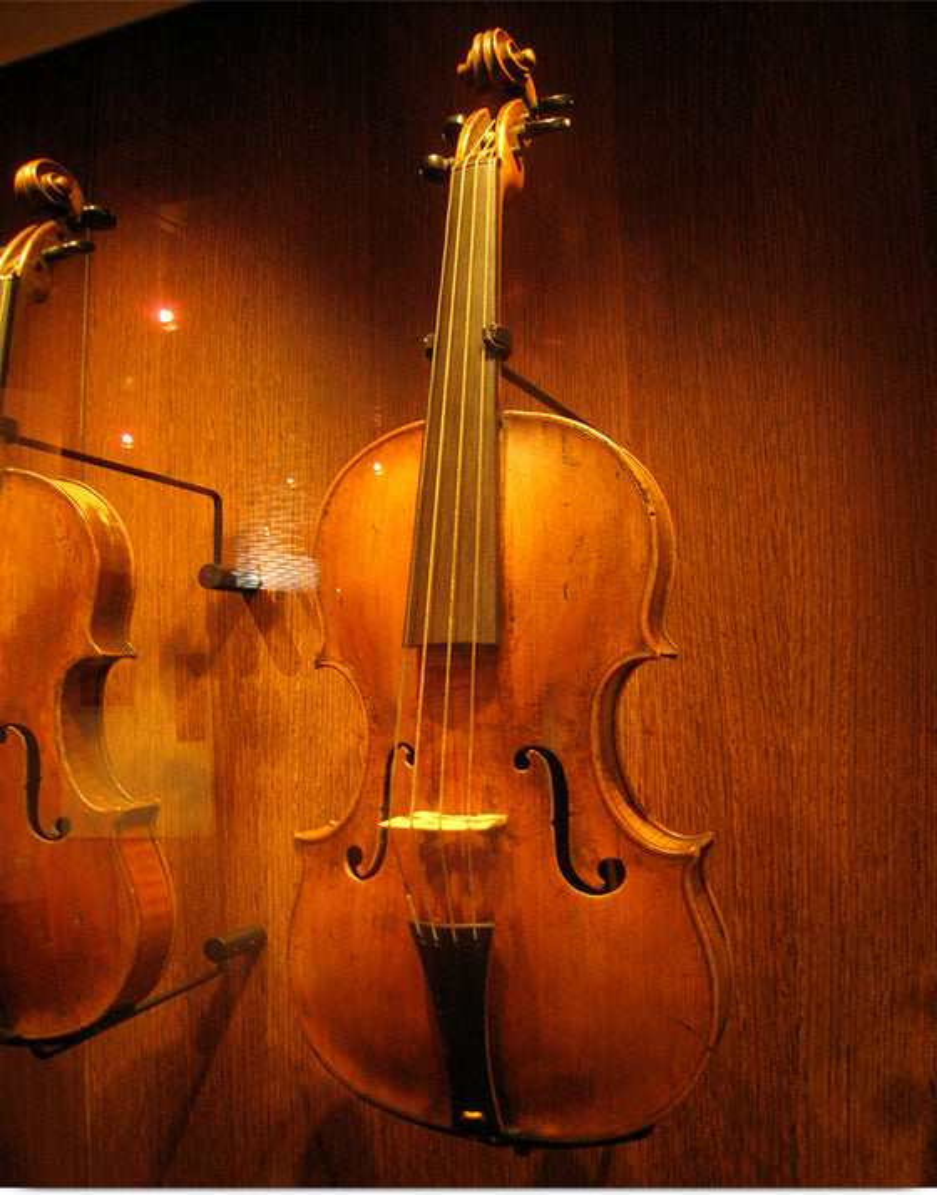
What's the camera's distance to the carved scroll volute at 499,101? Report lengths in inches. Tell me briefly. Looking through the camera, the carved scroll volute at 499,101 is about 34.5 in away.
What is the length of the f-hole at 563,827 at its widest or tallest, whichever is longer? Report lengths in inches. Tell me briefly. The longest side of the f-hole at 563,827 is approximately 3.0 in.
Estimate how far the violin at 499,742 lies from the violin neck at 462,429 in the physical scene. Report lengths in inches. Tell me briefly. The estimated distance from the violin at 499,742 to the violin neck at 462,429 is 6.1 in.
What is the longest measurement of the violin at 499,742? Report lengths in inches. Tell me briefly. The object referred to as the violin at 499,742 is roughly 20.3 in long.
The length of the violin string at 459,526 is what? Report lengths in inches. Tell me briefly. Measured along its longest side, the violin string at 459,526 is about 16.1 in.
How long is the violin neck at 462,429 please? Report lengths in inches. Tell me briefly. Measured end to end, the violin neck at 462,429 is approximately 9.3 in.
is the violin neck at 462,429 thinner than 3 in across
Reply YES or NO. YES
